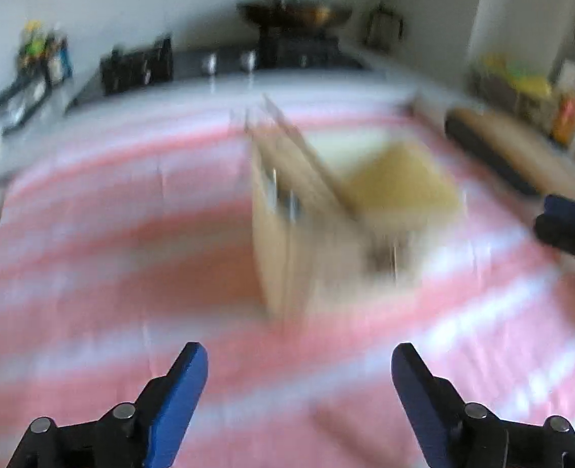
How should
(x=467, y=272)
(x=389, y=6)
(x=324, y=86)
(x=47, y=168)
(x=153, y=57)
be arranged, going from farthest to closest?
1. (x=389, y=6)
2. (x=153, y=57)
3. (x=324, y=86)
4. (x=47, y=168)
5. (x=467, y=272)

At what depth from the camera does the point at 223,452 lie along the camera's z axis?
0.193 metres

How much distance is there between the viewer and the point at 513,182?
0.434 meters

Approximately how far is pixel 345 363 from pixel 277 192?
156 mm

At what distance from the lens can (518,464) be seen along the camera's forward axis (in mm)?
48

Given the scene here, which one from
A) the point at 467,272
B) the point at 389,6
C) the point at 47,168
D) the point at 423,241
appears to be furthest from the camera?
the point at 389,6

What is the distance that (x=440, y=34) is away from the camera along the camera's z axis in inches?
29.15

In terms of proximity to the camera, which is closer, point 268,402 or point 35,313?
point 268,402

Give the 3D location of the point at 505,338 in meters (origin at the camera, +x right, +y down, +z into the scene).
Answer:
(0.241, 0.110, 0.271)

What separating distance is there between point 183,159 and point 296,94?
25.7 centimetres

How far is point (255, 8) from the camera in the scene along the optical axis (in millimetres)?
627

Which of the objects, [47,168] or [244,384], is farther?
[47,168]

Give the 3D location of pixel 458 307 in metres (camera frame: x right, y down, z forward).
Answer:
(0.187, 0.076, 0.299)

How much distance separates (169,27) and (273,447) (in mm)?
1135

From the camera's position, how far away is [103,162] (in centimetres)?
45.6

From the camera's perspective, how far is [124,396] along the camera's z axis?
21.5 centimetres

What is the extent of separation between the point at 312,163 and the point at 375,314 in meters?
0.156

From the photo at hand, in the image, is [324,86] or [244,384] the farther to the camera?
[324,86]

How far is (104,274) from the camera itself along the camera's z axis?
30.3 cm

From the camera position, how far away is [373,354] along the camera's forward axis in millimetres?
260

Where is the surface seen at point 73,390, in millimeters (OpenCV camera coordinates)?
(-198, 135, 210)

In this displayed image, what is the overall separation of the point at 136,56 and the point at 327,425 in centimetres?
85.9

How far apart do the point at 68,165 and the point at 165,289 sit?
34.8cm
